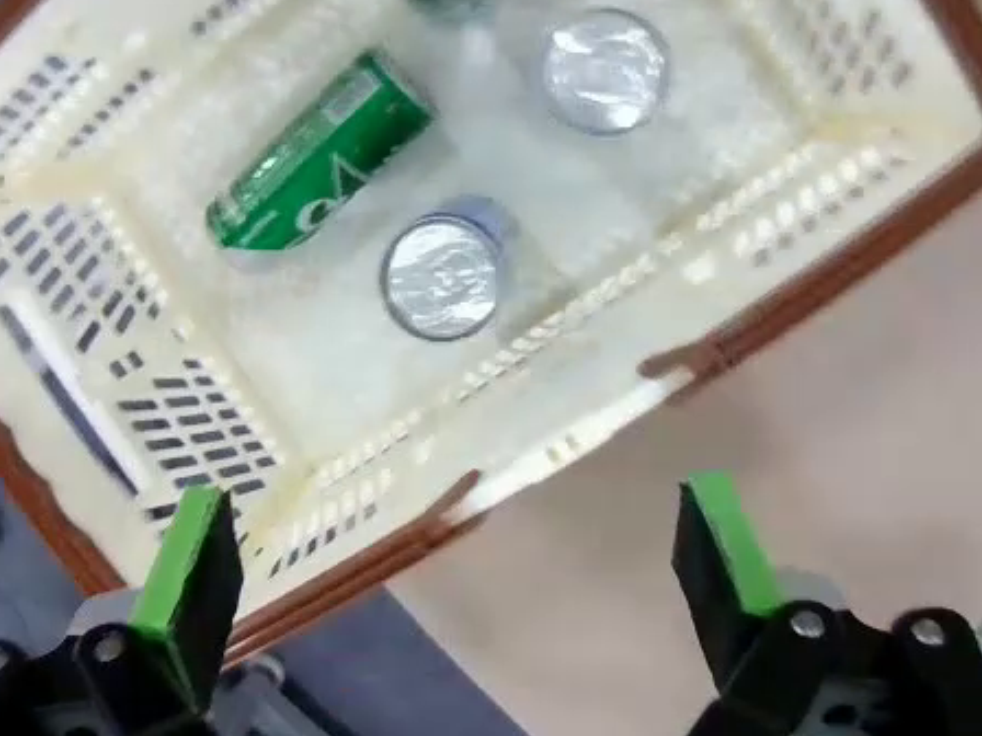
What's the green can's width? I need it in millimeters. Answer in JSON.
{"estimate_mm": 48}
Figure out the length of the green can. I need it in millimeters. Answer in JSON.
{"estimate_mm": 123}
Range to the green can? I need it in millimeters. Answer in JSON.
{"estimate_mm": 390}
